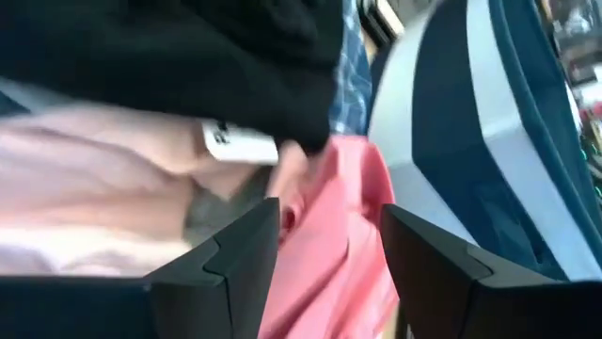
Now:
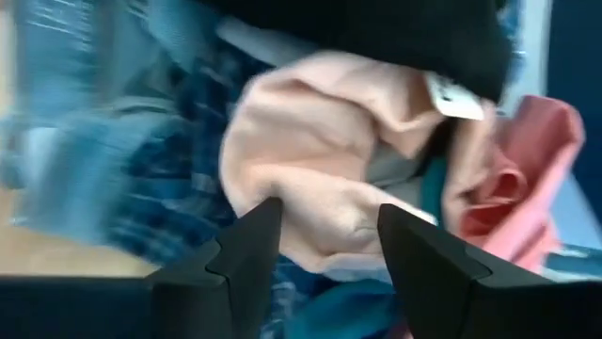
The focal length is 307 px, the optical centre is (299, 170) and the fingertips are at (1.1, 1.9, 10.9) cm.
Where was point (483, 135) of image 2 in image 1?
[290, 173]
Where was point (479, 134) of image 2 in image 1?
[284, 172]
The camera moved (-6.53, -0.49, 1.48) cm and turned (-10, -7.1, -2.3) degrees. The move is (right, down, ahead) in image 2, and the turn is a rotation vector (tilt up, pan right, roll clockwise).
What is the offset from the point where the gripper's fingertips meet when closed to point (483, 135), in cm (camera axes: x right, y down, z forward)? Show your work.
Same point in image 1: (290, 173)
Lens distortion: small
Corrected for the turn = (290, 173) rotated by (10, 7.1, 2.3) degrees = (329, 119)
Disparity in x = 329 - 483 = -154 px
Pixels from centre = 329 - 299 = 30 px
Depth = (focal length × move right - pixels from centre × move ahead) / disparity = (307 × (-6.53) - 30 × 1.48) / (-154) = (-2004.71 - 44.4) / (-154) = -2049.11 / (-154) = 13.3 cm
Right of the camera = (x - centre x) × depth / focal length = (483 - 299) × 13.3 / 307 = 8.0 cm
Down from the camera = (y - centre y) × depth / focal length = (135 - 170) × 13.3 / 307 = -1.5 cm
Offset = (right, down, depth) - fingertips = (8.0, -1.5, 13.3) - (1.1, 1.9, 10.9) = (6.9, -3.4, 2.4) cm
If I closed now, would that point be between the fingertips? no
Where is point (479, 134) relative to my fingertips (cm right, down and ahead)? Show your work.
Same point in image 1: (284, 172)
Lens distortion: small
Corrected for the turn = (284, 172) rotated by (10, 7.1, 2.3) degrees = (323, 118)
Disparity in x = 323 - 479 = -156 px
Pixels from centre = 323 - 299 = 24 px
Depth = (focal length × move right - pixels from centre × move ahead) / disparity = (307 × (-6.53) - 24 × 1.48) / (-156) = (-2004.71 - 35.52) / (-156) = -2040.23 / (-156) = 13.1 cm
Right of the camera = (x - centre x) × depth / focal length = (479 - 299) × 13.1 / 307 = 7.7 cm
Down from the camera = (y - centre y) × depth / focal length = (134 - 170) × 13.1 / 307 = -1.5 cm
Offset = (right, down, depth) - fingertips = (7.7, -1.5, 13.1) - (1.1, 1.9, 10.9) = (6.6, -3.4, 2.2) cm
If I closed now, would that point be between the fingertips? no
